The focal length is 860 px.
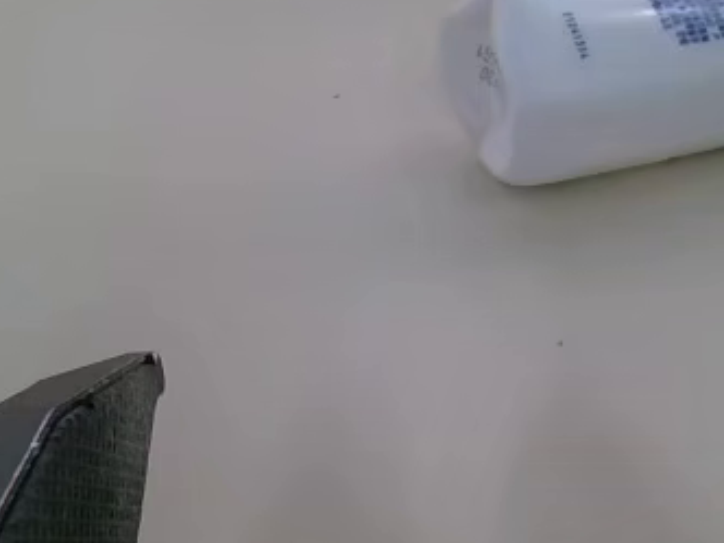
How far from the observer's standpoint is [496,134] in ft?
0.589

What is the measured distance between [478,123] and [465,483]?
8.8 cm

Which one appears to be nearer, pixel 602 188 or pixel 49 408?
pixel 49 408

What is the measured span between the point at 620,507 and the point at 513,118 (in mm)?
81

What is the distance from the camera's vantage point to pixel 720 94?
174 millimetres

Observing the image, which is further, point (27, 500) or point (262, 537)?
point (262, 537)

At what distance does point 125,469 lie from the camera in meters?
0.086

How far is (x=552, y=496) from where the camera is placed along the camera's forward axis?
123mm

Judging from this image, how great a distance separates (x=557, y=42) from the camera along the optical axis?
0.166 metres

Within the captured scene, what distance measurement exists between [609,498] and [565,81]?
0.270ft

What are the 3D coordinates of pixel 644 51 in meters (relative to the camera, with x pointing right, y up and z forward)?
(0.055, 0.042, 0.168)

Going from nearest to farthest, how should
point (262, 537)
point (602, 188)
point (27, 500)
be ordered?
point (27, 500) < point (262, 537) < point (602, 188)

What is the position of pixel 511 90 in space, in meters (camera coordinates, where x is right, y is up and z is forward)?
(0.029, 0.035, 0.169)

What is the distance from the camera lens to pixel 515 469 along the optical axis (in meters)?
0.127

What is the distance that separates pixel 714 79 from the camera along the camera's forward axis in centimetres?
17.2

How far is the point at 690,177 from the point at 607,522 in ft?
0.315

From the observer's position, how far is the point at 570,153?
175 millimetres

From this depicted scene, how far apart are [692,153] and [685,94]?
1.01 inches

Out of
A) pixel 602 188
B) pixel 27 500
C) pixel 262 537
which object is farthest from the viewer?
pixel 602 188

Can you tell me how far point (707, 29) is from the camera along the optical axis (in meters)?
0.171

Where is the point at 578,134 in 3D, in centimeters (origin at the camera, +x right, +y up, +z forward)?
(4.3, 2.7, 17.2)
